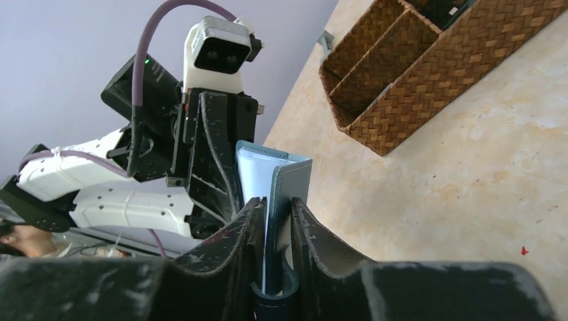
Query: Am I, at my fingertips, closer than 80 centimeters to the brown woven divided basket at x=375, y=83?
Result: Yes.
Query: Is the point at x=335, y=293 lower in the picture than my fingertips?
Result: Yes.
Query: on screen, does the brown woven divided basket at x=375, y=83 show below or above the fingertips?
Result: Above.
